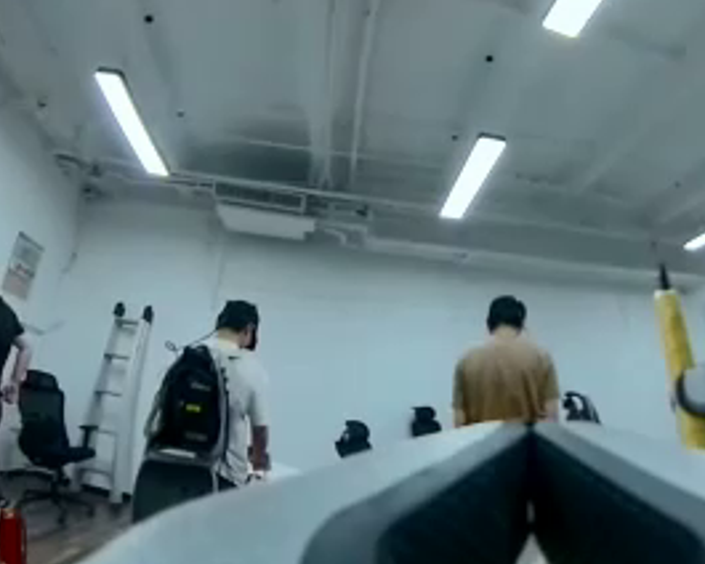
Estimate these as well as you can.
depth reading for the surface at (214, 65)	2.81 m
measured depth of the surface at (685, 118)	2.49 m
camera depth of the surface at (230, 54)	2.70 m
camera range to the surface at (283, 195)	3.80 m
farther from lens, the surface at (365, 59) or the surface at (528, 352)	the surface at (365, 59)
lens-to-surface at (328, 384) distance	3.84 m
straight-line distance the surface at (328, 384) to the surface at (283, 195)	1.76 m
